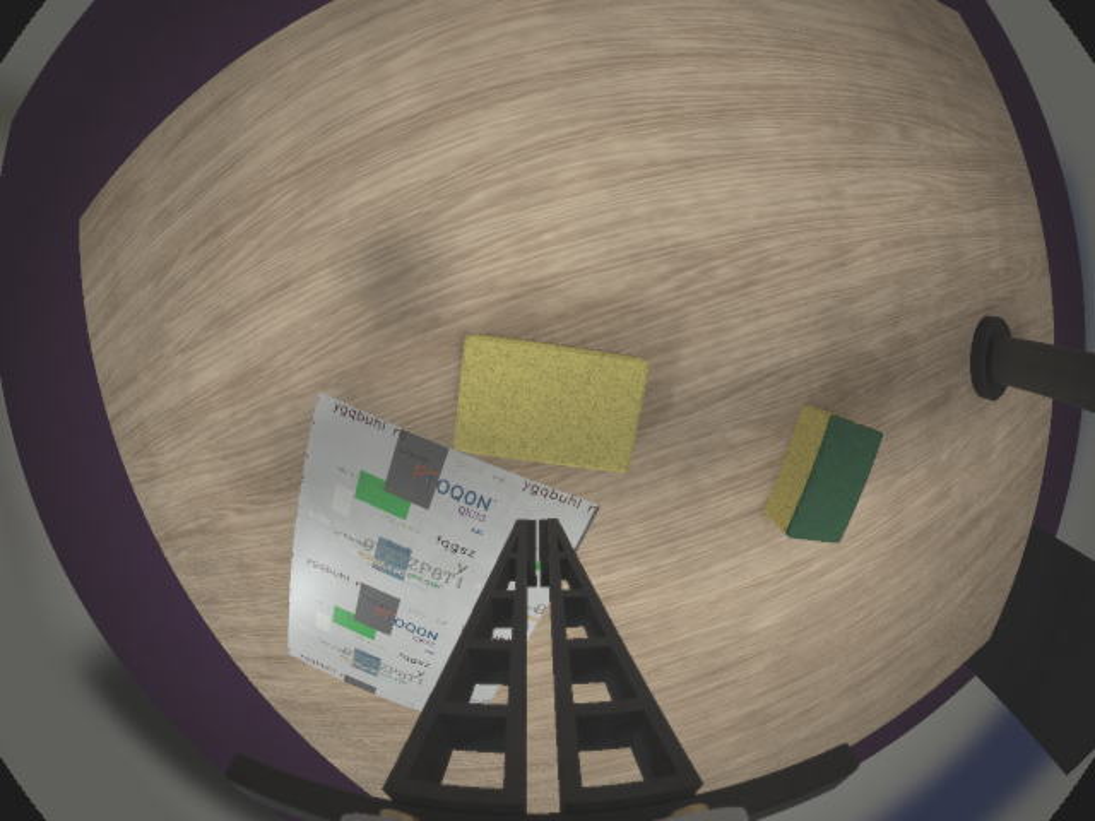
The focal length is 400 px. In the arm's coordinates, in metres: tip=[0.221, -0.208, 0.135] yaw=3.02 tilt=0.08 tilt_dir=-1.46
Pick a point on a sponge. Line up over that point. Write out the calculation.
Sponge: at (550, 402)
Spot straight below the gripper: (540, 427)
Gap right in the picture ≈ 0.005 m
Gap up in the picture ≈ 0.015 m
Picture right, in the arm's axes = (cos(yaw), sin(yaw)) = (cos(3.02), sin(3.02)) = (-0.993, 0.121)
Picture up, in the arm's axes = (-sin(yaw), cos(yaw)) = (-0.121, -0.993)
Move = gap right * picture right + gap up * picture up = 0.005 * (-0.993, 0.121) + 0.015 * (-0.121, -0.993) = (-0.007, -0.014) m
Target = tip + move = (0.221, -0.208) + (-0.007, -0.014) = (0.214, -0.222) m
Length of the move = sqrt((-0.007)^2 + (-0.014)^2) = 0.016 m
Already lined up (within 0.02 m)? 0.016 < 0.02, so yes
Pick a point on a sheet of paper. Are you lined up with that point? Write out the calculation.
Sheet of paper: at (402, 551)
Spot straight below the gripper: (540, 427)
Gap right in the picture ≈ -0.104 m
Gap up in the picture ≈ -0.103 m
Picture right, in the arm's axes = (cos(yaw), sin(yaw)) = (cos(3.02), sin(3.02)) = (-0.993, 0.121)
Picture up, in the arm's axes = (-sin(yaw), cos(yaw)) = (-0.121, -0.993)
Move = gap right * picture right + gap up * picture up = -0.104 * (-0.993, 0.121) + (-0.103) * (-0.121, -0.993) = (0.116, 0.090) m
Target = tip + move = (0.221, -0.208) + (0.116, 0.090) = (0.337, -0.118) m
Length of the move = sqrt(0.116^2 + 0.090^2) = 0.147 m
Lined up (within 0.02 m)? 0.147 >= 0.02, so no
